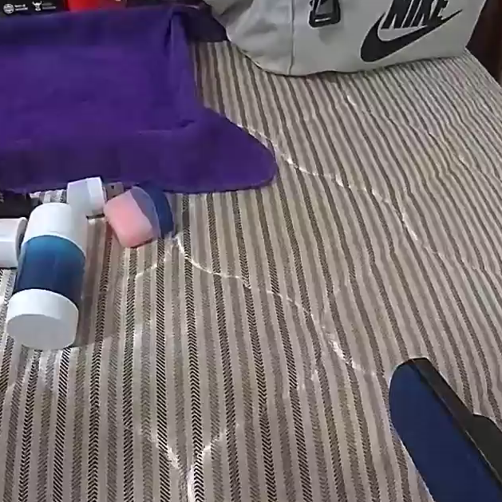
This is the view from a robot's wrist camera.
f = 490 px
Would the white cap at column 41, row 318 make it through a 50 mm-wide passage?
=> yes
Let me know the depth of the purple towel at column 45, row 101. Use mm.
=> 387
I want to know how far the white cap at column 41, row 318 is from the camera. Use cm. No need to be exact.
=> 22
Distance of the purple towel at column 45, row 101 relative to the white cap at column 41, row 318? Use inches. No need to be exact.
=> 9
